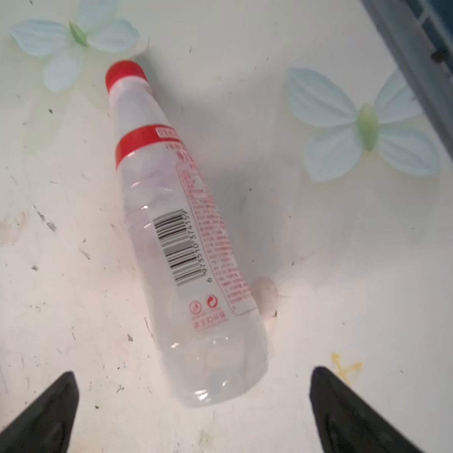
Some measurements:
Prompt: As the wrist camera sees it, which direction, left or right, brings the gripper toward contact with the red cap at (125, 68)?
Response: left

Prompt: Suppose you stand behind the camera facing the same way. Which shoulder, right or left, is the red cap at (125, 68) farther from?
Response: right

